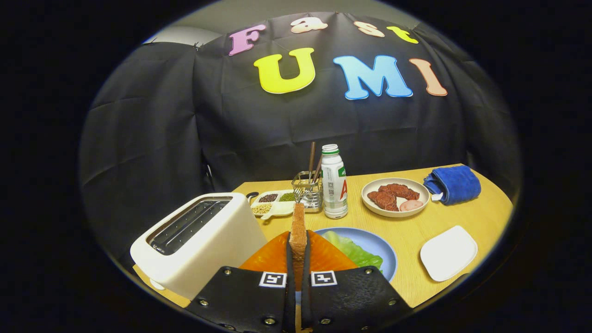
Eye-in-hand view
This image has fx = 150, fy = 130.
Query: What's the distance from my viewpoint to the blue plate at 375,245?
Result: About 230mm
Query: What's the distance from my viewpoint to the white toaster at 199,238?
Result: About 109mm
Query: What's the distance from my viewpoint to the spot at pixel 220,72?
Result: About 618mm
